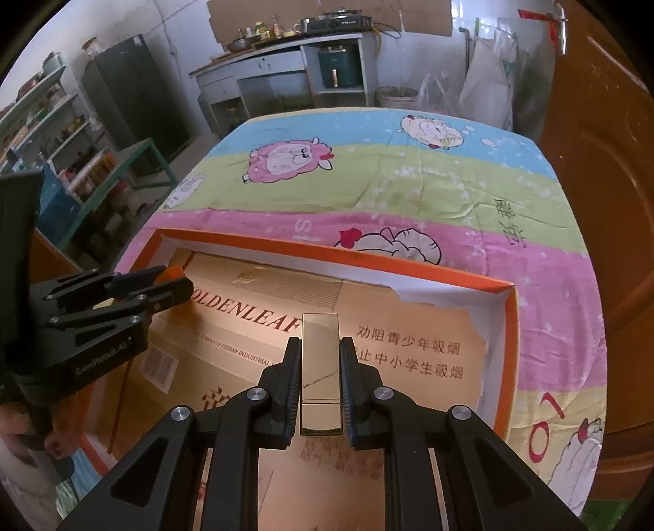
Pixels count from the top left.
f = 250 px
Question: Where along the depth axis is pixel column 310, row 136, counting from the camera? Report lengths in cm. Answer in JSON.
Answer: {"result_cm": 31.6}

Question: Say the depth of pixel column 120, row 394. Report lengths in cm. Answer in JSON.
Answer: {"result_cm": 15.1}

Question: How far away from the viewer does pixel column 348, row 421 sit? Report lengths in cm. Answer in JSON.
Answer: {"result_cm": 7.6}

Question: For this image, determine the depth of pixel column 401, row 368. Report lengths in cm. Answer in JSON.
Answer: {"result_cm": 13.5}

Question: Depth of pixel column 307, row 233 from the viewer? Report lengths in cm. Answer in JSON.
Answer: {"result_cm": 21.1}

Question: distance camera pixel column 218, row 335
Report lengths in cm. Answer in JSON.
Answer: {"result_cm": 16.8}

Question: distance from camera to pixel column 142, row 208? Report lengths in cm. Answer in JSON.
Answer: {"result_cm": 139.1}

